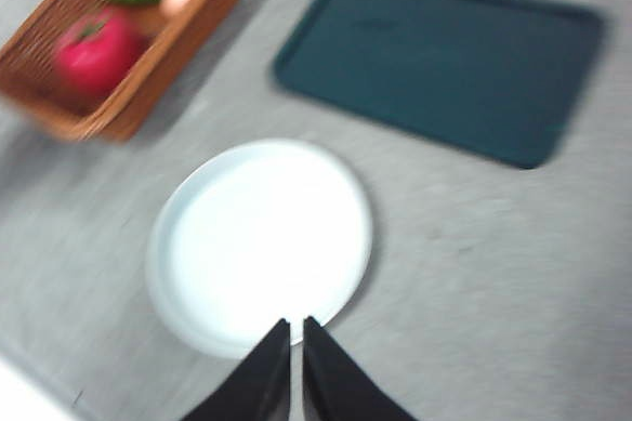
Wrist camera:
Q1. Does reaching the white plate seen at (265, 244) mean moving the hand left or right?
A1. Left for the white plate seen at (265, 244).

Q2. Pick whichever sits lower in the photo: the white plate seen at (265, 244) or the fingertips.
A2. In the photo, the fingertips appear lower than the white plate seen at (265, 244).

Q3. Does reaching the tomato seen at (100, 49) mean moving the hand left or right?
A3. Left for the tomato seen at (100, 49).

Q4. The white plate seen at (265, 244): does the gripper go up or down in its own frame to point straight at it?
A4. Shift down.

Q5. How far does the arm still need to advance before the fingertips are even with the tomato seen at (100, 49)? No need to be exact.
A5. About 40 cm, forward only.

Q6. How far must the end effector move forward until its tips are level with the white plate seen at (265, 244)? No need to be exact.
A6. Something like 27 cm.

